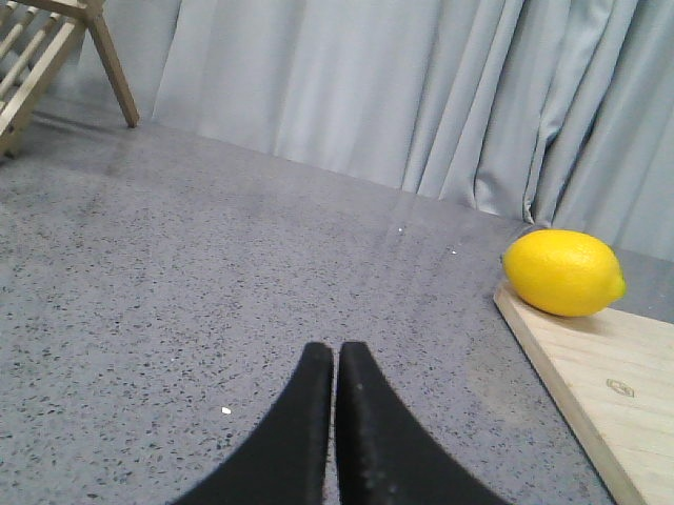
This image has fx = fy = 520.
Which one is more in the foreground, the wooden rack seen at [53, 43] or the lemon seen at [563, 271]? Reply in plain English. Answer: The lemon is closer.
does the point at [300, 288] sit closer to the lens than the point at [592, 100] does
Reply YES or NO. Answer: YES
The point at [312, 92] closer than the point at [338, 278]? Reply YES or NO. Answer: NO
Report the depth value at the point at [274, 266]. I need it in cm. Reply in plain English. Answer: I'd estimate 41.3 centimeters.
